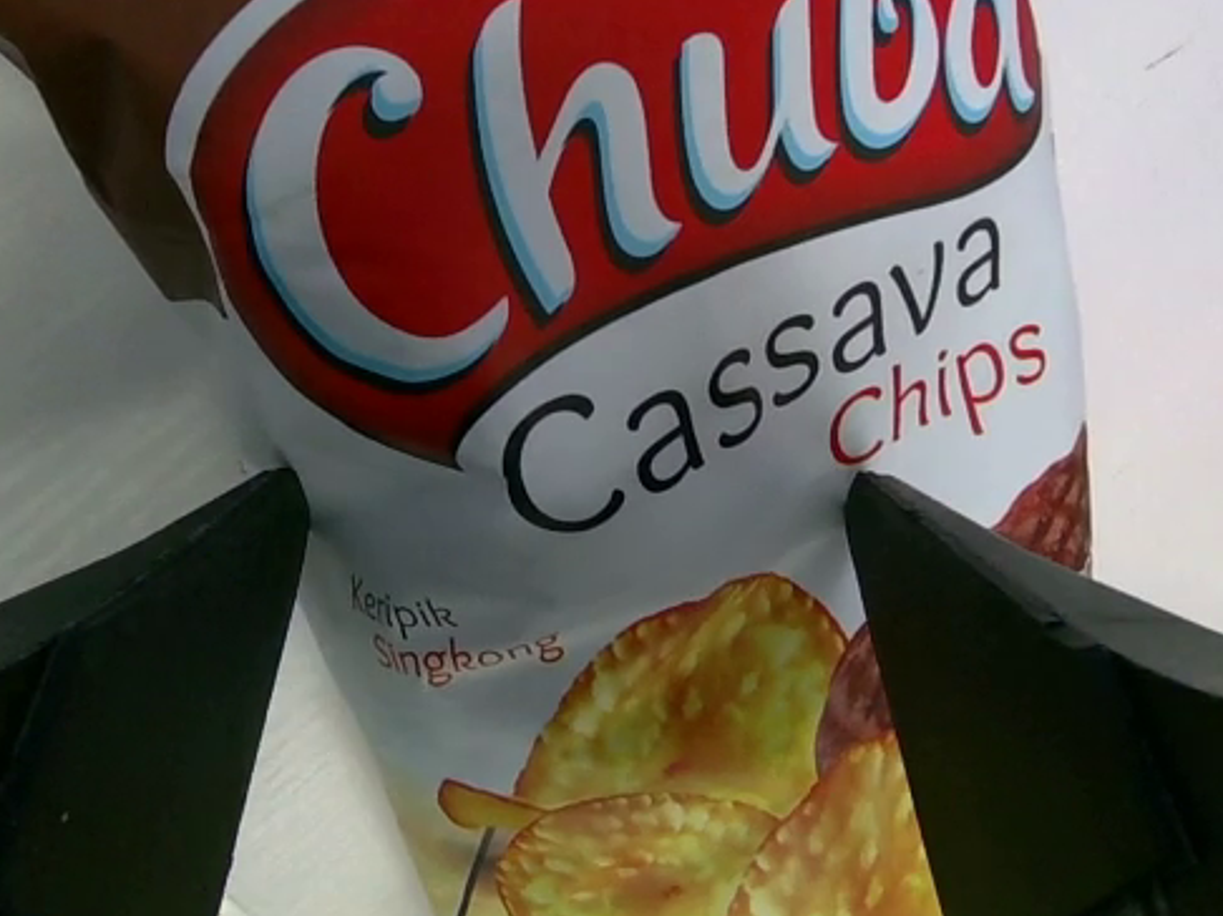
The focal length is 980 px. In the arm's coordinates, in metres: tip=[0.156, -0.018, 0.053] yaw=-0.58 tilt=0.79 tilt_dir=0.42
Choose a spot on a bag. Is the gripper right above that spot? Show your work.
Bag: at (592, 154)
Where the gripper would land: (580, 506)
Error right in the image ~ -0.012 m
Error up in the image ~ 0.052 m
Image right, in the arm's axes = (cos(yaw), sin(yaw)) = (cos(-0.58), sin(-0.58)) = (0.836, -0.548)
Image up, in the arm's axes = (-sin(yaw), cos(yaw)) = (0.548, 0.836)
Move = error right * image right + error up * image up = -0.012 * (0.836, -0.548) + 0.052 * (0.548, 0.836) = (0.018, 0.050) m
Goal = tip + move = (0.156, -0.018) + (0.018, 0.050) = (0.174, 0.032) m
Length of the move = sqrt(0.018**2 + 0.050**2) = 0.053 m
Lined up (within 0.02 m)? 0.053 >= 0.02, so no
